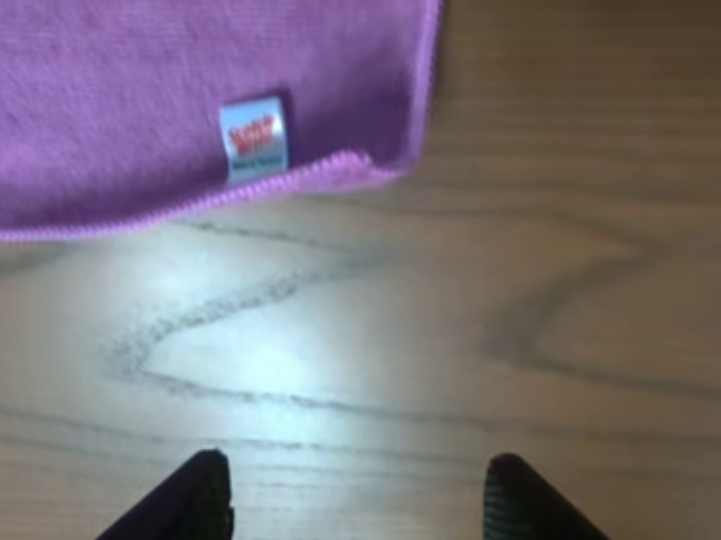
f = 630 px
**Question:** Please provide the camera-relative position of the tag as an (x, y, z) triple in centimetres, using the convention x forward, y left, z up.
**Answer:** (18.8, 3.1, 4.6)

